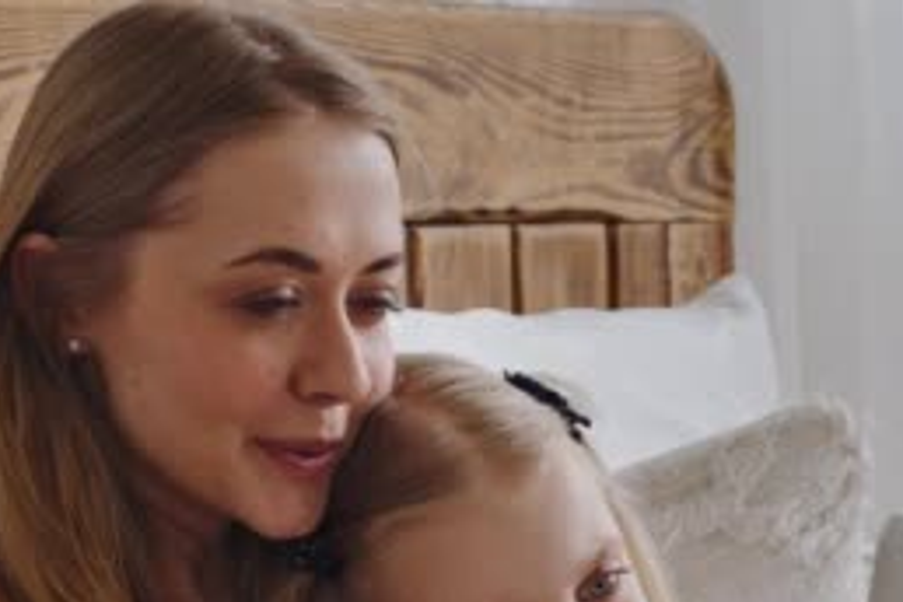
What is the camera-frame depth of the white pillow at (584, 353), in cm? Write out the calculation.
Edge pixels: (401, 351), (767, 314)
True size parallel to the image plane ≈ 29.1 cm
Apparent size = √((767 - 401)² + (351 - 314)²) = 368 px
Focal length ≈ 2380 px
Depth = focal length · true size / apparent size = 2380 · 29.1 / 368 = 188.2 cm
